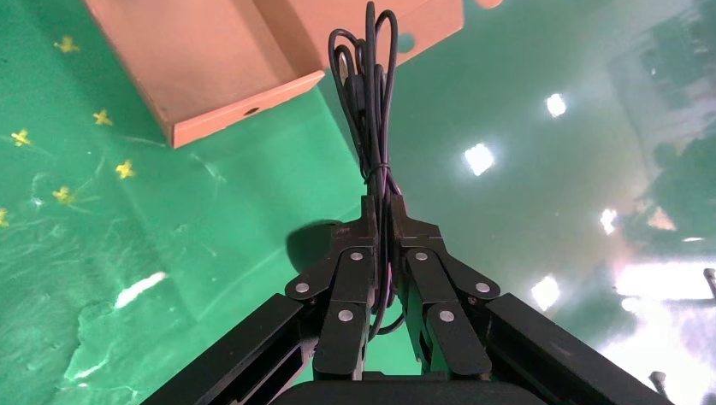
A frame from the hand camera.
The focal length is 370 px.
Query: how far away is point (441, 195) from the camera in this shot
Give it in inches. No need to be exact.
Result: 23
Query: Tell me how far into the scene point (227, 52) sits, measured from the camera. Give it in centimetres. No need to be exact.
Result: 43
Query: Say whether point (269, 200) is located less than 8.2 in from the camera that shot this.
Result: nope
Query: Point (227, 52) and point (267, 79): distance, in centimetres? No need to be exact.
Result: 5
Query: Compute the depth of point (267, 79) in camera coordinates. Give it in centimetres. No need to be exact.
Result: 45
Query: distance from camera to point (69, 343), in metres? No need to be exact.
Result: 0.32
